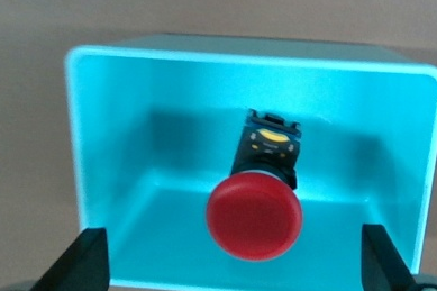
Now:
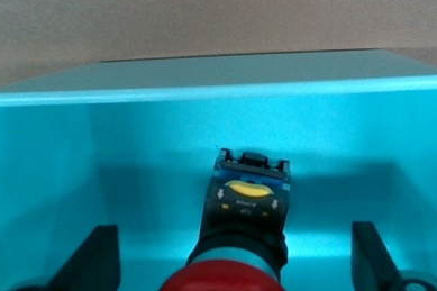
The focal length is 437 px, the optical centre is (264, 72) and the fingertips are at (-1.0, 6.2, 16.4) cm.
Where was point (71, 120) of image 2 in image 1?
[140, 73]
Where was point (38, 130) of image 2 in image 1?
[123, 78]
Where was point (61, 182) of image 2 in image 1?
[128, 121]
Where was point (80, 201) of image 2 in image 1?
[139, 139]
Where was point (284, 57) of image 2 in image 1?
[306, 43]
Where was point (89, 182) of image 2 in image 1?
[145, 125]
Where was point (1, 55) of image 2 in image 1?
[88, 21]
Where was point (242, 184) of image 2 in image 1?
[268, 132]
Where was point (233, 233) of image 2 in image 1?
[261, 162]
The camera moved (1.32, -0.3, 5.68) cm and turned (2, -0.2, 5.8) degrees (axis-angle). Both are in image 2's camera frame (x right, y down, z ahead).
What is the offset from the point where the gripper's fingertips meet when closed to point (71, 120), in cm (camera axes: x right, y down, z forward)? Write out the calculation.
In image 1: (140, 73)
Lens distortion: small
Corrected for the turn = (140, 73) rotated by (-2, 0.2, -5.8) degrees = (143, 101)
Disparity in x = 143 - 71 = 72 px
Pixels from centre = 143 - 264 = -121 px
Depth = (focal length * move right - pixels from centre * move ahead) / disparity = (437 * 1.32 - (-121) * 5.68) / 72 = (576.84 - (-687.28)) / 72 = 1264.12 / 72 = 17.6 cm
Right of the camera = (x - centre x) * depth / focal length = (71 - 264) * 17.6 / 437 = -7.8 cm
Down from the camera = (y - centre y) * depth / focal length = (120 - 72) * 17.6 / 437 = 1.9 cm
Offset = (right, down, depth) - fingertips = (-7.8, 1.9, 17.6) - (-1.0, 6.2, 16.4) = (-6.8, -4.3, 1.2) cm
Between the fingers? no
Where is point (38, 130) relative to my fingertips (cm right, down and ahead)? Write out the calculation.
In image 1: (123, 78)
Lens distortion: small
Corrected for the turn = (123, 78) rotated by (-2, 0.2, -5.8) degrees = (127, 107)
Disparity in x = 127 - 38 = 89 px
Pixels from centre = 127 - 264 = -137 px
Depth = (focal length * move right - pixels from centre * move ahead) / disparity = (437 * 1.32 - (-137) * 5.68) / 89 = (576.84 - (-778.16)) / 89 = 1355 / 89 = 15.2 cm
Right of the camera = (x - centre x) * depth / focal length = (38 - 264) * 15.2 / 437 = -7.9 cm
Down from the camera = (y - centre y) * depth / focal length = (130 - 72) * 15.2 / 437 = 2.0 cm
Offset = (right, down, depth) - fingertips = (-7.9, 2.0, 15.2) - (-1.0, 6.2, 16.4) = (-6.9, -4.2, -1.2) cm
Between the fingers? no
